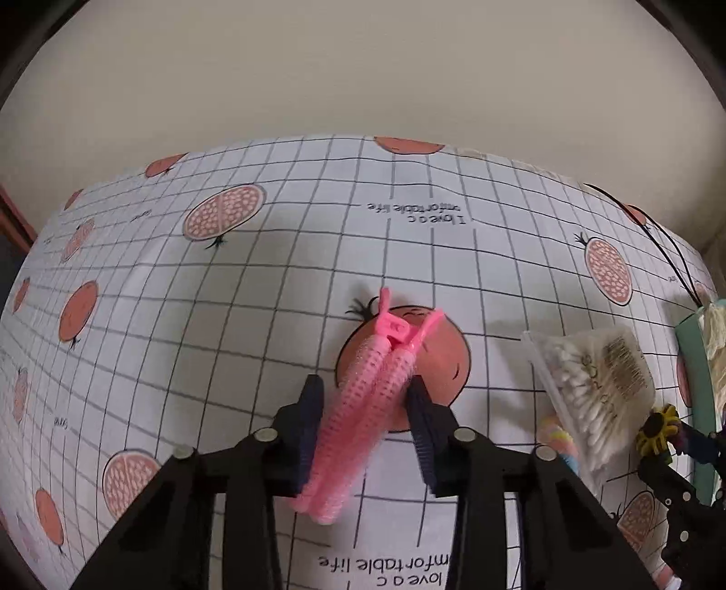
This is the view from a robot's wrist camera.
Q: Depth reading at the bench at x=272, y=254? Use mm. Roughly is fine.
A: about 167 mm
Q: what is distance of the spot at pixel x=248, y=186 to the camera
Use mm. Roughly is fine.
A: about 202 mm
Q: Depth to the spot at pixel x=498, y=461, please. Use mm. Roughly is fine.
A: about 65 mm
